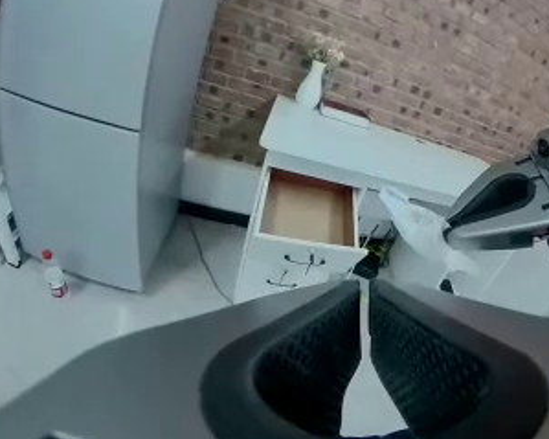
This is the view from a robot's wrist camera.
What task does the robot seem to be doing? Possibly putting a white cloth-like or bag-like item into a drawer.
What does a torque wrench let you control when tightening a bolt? It lets you control how much turning force is applied to the bolt.
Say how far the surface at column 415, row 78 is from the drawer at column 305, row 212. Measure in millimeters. 933 millimeters.
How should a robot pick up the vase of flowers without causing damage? Grip it gently around its body and keep it upright so that it doesn't tip or break.
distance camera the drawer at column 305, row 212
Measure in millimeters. 995 millimeters.
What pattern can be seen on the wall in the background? It has a brick pattern with scattered darker bricks.
